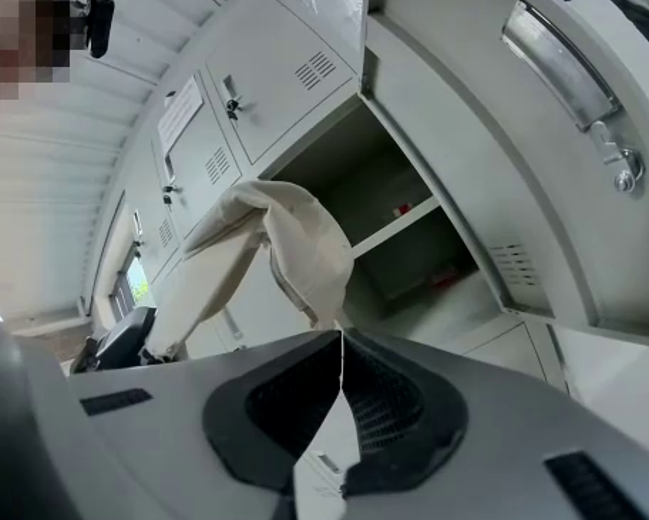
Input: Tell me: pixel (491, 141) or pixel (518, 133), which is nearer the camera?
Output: Pixel (518, 133).
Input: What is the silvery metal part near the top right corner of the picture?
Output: It looks like a metal handle or latch fitted to a pale surface.
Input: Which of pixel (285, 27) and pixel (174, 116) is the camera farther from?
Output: Pixel (174, 116).
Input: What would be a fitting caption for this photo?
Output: A gripper's view of a cream cloth in front of an open metal locker.
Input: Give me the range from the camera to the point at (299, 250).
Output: ~5.2 inches.
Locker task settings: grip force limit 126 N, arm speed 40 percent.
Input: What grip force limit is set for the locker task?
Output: 126 N
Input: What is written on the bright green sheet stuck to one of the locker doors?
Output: The sheet on the locker door is white, not bright green.
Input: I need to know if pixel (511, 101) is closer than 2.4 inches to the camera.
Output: Nope.
